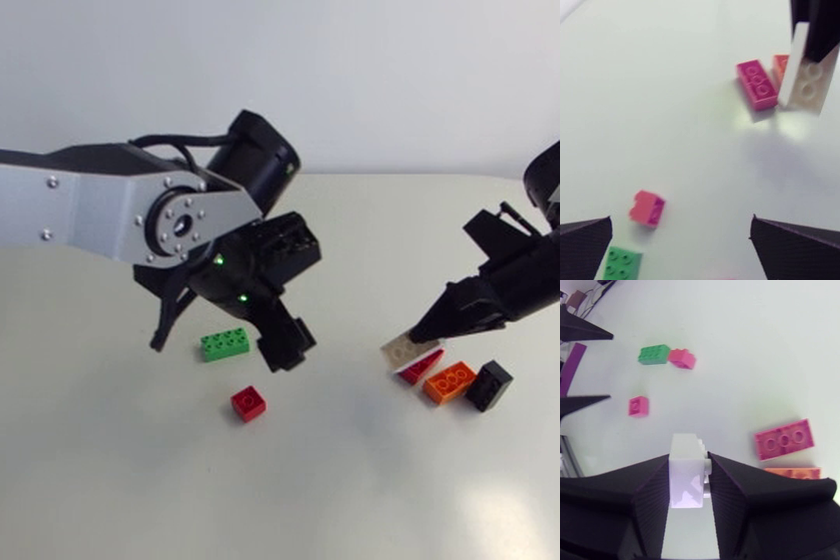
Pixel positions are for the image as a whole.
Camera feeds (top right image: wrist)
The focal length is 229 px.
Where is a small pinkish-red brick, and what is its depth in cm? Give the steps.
Position in the image: (648, 209)
Opposite edges: (641, 224), (653, 192)
Span in pixels = √((653 − 641)² + (224 − 192)²) = 34 px
Real span ≈ 3.3 cm
Depth = focal length × real span ÷ span in pixels = 229 × 3.3 ÷ 34 = 22.2 cm
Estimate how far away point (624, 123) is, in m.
0.291
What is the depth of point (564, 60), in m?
0.389
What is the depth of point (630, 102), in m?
0.302
